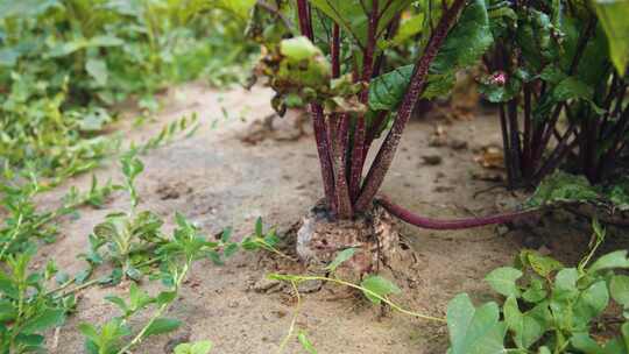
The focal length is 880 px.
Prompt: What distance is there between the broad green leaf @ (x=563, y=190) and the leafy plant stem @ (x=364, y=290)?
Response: 17.4 cm

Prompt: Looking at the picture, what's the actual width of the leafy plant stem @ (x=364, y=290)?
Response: 0.2 cm

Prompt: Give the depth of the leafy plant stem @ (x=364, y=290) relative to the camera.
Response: 59.4 cm

